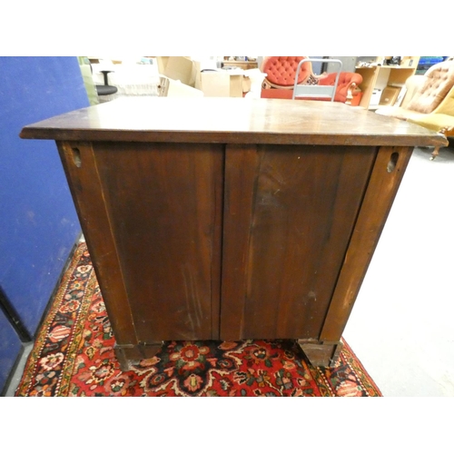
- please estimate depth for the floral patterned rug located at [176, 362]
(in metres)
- 1.105 m
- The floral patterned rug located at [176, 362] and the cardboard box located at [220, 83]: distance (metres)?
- 2.431 m
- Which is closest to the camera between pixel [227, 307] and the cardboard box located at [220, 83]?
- Pixel [227, 307]
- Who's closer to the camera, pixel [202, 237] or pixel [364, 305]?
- Pixel [202, 237]
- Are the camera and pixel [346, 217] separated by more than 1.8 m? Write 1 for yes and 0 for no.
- 0
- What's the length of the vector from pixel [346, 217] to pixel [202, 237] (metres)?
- 0.365 m
